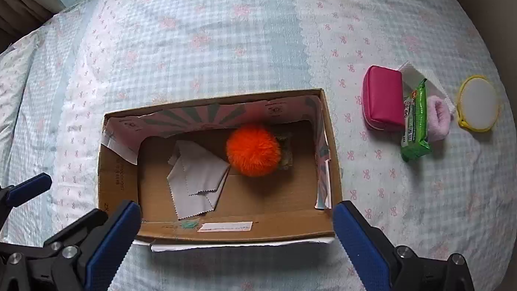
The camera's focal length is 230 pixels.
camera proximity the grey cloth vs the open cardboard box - The open cardboard box.
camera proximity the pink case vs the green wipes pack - The green wipes pack.
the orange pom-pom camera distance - 29.1 cm.
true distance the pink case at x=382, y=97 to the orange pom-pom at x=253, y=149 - 21.5 cm.
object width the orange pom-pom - 7.7 cm.
